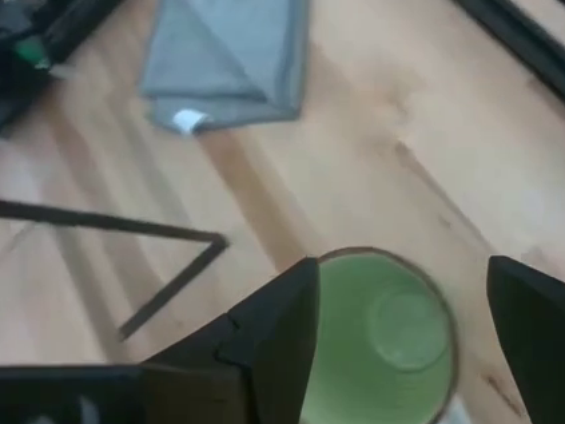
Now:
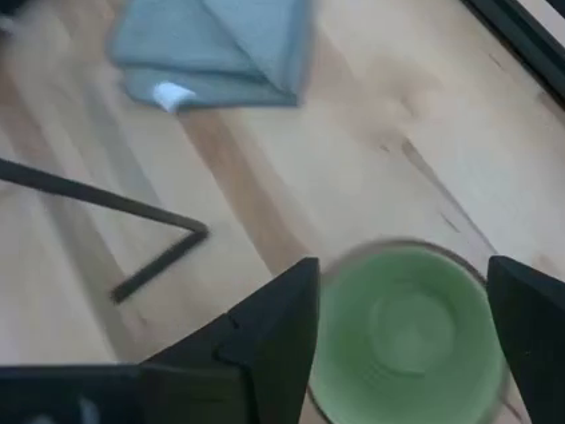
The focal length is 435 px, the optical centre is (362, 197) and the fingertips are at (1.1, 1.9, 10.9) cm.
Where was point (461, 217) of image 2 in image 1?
[456, 215]
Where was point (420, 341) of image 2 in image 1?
[417, 338]
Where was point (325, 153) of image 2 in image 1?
[323, 160]
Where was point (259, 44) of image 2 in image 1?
[258, 66]
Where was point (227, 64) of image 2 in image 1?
[232, 88]
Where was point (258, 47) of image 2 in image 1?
[257, 69]
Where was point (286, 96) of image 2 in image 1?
[285, 111]
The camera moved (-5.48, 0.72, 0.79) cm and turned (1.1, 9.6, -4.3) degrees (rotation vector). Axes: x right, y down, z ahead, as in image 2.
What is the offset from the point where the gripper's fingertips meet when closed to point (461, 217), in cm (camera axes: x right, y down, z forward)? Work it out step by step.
In image 1: (456, 215)
Lens distortion: small
Corrected for the turn = (456, 215) rotated by (-1.1, -9.6, 4.3) degrees = (380, 227)
Parallax in x = 380 - 461 = -81 px
Pixels from centre = 380 - 362 = 18 px
Depth = (focal length * move right - pixels from centre * move ahead) / parallax = (435 * (-5.48) - 18 * 0.79) / (-81) = (-2383.8 - 14.22) / (-81) = -2398.02 / (-81) = 29.6 cm
Right of the camera = (x - centre x) * depth / focal length = (461 - 362) * 29.6 / 435 = 6.7 cm
Down from the camera = (y - centre y) * depth / focal length = (217 - 197) * 29.6 / 435 = 1.4 cm
From the fingertips = (right, down, depth) - fingertips = (6.7, 1.4, 29.6) - (1.1, 1.9, 10.9) = (5.6, -0.5, 18.7) cm
Would the fingertips close on that exact spot? no
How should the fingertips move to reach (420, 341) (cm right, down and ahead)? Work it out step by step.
In image 1: (417, 338)
Lens distortion: small
Corrected for the turn = (417, 338) rotated by (-1.1, -9.6, 4.3) degrees = (333, 348)
Parallax in x = 333 - 420 = -87 px
Pixels from centre = 333 - 362 = -29 px
Depth = (focal length * move right - pixels from centre * move ahead) / parallax = (435 * (-5.48) - (-29) * 0.79) / (-87) = (-2383.8 - (-22.91)) / (-87) = -2360.89 / (-87) = 27.1 cm
Right of the camera = (x - centre x) * depth / focal length = (420 - 362) * 27.1 / 435 = 3.6 cm
Down from the camera = (y - centre y) * depth / focal length = (341 - 197) * 27.1 / 435 = 9.0 cm
From the fingertips = (right, down, depth) - fingertips = (3.6, 9.0, 27.1) - (1.1, 1.9, 10.9) = (2.5, 7.1, 16.2) cm
Would the fingertips close on that exact spot? no
